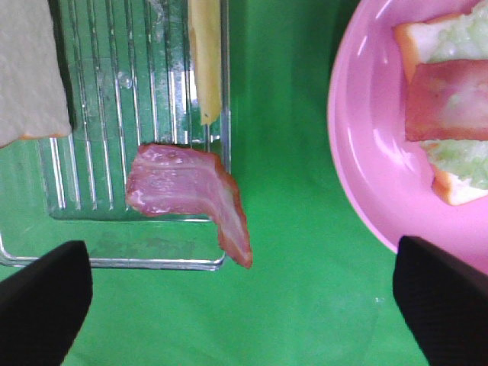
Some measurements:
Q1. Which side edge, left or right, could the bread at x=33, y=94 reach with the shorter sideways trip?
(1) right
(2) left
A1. 2

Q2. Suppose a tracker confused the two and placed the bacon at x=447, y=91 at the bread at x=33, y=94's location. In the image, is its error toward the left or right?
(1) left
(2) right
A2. 1

